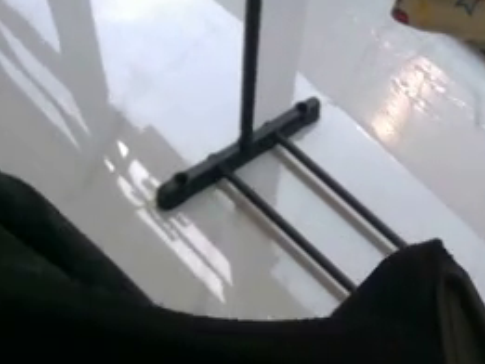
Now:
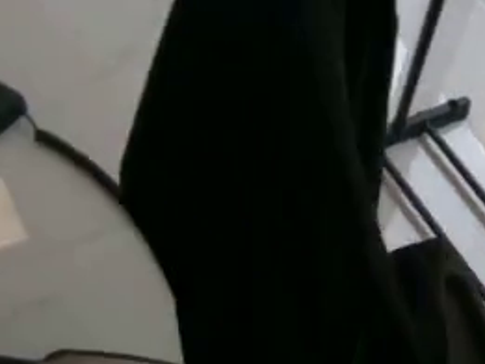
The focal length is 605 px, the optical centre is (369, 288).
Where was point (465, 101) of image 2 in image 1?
[314, 102]
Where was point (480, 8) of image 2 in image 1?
out of view
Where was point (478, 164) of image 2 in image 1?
[339, 167]
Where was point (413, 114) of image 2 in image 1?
[259, 127]
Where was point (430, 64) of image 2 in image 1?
[270, 67]
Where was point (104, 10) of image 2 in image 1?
out of view
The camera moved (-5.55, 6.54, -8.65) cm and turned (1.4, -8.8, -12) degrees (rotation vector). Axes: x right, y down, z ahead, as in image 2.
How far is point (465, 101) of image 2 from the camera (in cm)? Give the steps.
Match in image 1: (314, 102)
Lens distortion: small
Corrected for the turn = (314, 102) rotated by (-1.4, 8.8, 12) degrees = (445, 120)
Parallax in x = 445 − 465 = -20 px
Pixels from centre = 445 − 369 = 76 px
Depth = (focal length × move right − pixels from centre × move ahead) ÷ parallax = (605 × (-5.55) − 76 × (-8.65)) ÷ (-20) = (-3357.75 − (-657.4)) ÷ (-20) = -2700.35 ÷ (-20) = 135.0 cm
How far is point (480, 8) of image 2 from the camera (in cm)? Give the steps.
Match in image 1: out of view, so can't triangulate
Estimated depth ≈ 151.0 cm
